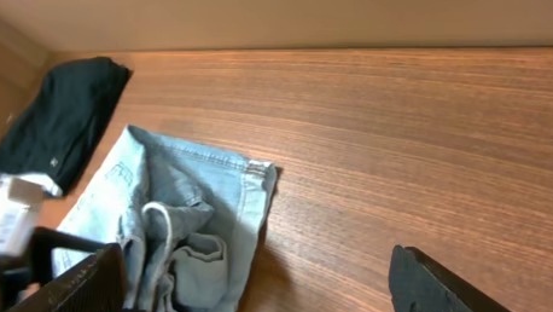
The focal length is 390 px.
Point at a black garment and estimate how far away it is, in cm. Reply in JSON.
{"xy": [48, 143], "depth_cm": 65.3}
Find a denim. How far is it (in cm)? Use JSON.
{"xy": [186, 180], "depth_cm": 46.9}
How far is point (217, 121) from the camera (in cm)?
50.9
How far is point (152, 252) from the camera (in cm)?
36.3
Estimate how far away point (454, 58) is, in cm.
36.9
